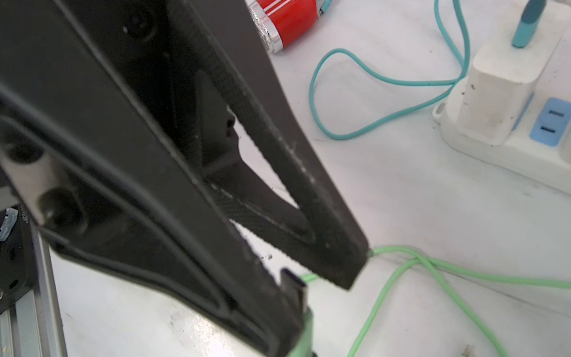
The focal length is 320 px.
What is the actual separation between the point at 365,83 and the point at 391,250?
0.151 m

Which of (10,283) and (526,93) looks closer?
(526,93)

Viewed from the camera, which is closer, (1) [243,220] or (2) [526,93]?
(1) [243,220]

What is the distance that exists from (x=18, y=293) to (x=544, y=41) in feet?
1.513

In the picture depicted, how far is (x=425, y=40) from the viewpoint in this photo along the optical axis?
0.975 feet

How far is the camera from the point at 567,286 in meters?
0.181

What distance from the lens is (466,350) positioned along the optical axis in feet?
0.604

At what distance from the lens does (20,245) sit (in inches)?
13.11

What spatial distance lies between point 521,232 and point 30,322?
16.64 inches

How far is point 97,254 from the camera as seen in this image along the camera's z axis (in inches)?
3.20

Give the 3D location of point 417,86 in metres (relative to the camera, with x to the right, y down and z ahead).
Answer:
(0.107, -0.068, 0.255)

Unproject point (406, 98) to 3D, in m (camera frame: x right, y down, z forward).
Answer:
(0.105, -0.064, 0.276)

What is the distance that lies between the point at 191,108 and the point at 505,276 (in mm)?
211

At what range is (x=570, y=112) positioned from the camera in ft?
0.658

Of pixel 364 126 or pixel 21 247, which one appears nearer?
pixel 364 126

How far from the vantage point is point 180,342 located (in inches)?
9.60

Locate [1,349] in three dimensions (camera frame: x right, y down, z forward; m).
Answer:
(-0.270, 0.152, 0.296)

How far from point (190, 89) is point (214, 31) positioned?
0.019 meters

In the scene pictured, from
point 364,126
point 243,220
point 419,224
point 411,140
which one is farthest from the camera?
point 364,126

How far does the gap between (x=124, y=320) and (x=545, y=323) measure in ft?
1.008

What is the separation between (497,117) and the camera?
185mm

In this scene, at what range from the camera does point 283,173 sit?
75 mm

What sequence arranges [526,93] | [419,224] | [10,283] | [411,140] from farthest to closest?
[10,283] > [411,140] > [419,224] > [526,93]
